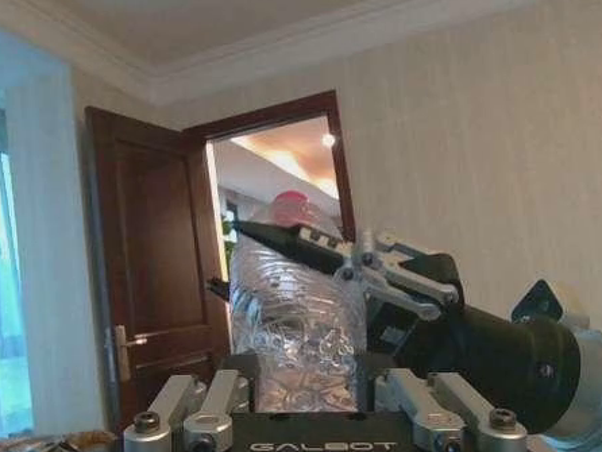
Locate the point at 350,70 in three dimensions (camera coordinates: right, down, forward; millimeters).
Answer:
(225, -725, 2519)

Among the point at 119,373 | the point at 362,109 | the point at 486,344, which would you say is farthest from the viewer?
the point at 362,109

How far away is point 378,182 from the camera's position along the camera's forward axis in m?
2.430

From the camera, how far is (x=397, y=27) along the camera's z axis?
244.9cm

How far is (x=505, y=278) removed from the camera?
2.221 m

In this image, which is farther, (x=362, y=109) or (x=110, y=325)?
(x=362, y=109)

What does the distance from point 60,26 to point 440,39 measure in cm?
163.6

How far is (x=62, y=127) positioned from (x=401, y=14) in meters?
1.583

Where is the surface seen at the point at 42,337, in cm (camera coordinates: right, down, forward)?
(-110.6, 47.8, 220.2)

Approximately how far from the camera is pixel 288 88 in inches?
103.38

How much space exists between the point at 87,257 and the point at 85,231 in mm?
108

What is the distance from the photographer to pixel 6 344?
8.236 ft

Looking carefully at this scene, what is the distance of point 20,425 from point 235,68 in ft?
6.834

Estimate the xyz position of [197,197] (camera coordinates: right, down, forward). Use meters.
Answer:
(-0.526, -0.144, 2.677)

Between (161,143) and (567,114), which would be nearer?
(567,114)

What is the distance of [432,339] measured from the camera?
284mm

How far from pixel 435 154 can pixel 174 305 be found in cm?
135.0

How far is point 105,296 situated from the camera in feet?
6.954

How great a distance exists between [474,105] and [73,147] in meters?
1.717

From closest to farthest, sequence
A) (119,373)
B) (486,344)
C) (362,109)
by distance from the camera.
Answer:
(486,344) < (119,373) < (362,109)

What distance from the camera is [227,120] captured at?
272.0 cm

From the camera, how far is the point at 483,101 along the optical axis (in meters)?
2.297
